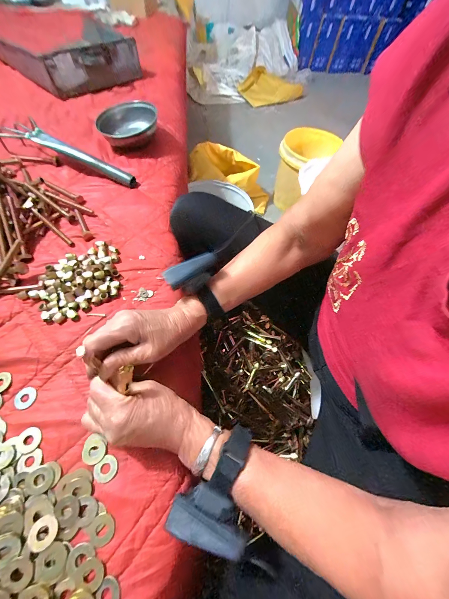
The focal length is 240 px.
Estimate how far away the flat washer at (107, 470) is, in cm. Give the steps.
Edges: (106, 454), (106, 483)
True size ~ 3.1 cm
Apparent size = 483 - 454 = 29 px
Distance = focal length * true size / apparent size = 240 * 3.1 / 29 = 25.7 cm
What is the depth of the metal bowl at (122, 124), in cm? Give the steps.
Edges: (95, 123), (157, 123)
True size ~ 14.4 cm
Apparent size = 157 - 95 = 62 px
Distance = focal length * true size / apparent size = 240 * 14.4 / 62 = 55.7 cm
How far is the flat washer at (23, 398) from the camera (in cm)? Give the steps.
Edges: (13, 398), (36, 398)
True size ~ 2.8 cm
Apparent size = 36 - 13 = 23 px
Distance = focal length * true size / apparent size = 240 * 2.8 / 23 = 29.2 cm
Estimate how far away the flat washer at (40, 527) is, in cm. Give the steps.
Edges: (28, 547), (56, 519)
True size ~ 3.8 cm
Apparent size = sqrt((56 - 28)**2 + (547 - 519)**2) = 40 px
Distance = focal length * true size / apparent size = 240 * 3.8 / 40 = 22.8 cm
